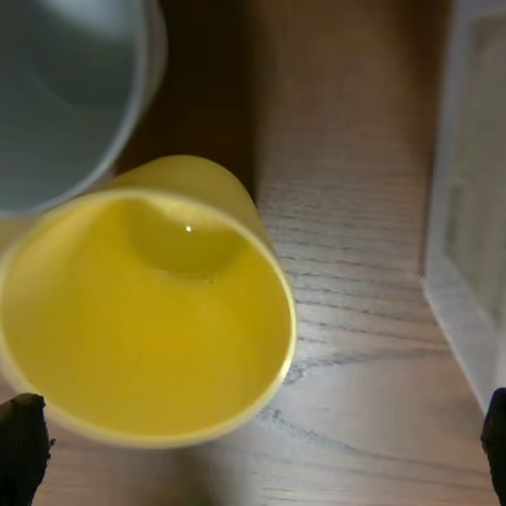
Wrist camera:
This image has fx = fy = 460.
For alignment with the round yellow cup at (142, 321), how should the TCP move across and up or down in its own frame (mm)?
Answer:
left by 42mm; down by 25mm
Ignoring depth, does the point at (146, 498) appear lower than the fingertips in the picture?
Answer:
yes
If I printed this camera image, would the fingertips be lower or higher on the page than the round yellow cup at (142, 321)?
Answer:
lower
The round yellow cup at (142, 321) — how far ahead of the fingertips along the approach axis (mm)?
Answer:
about 71mm
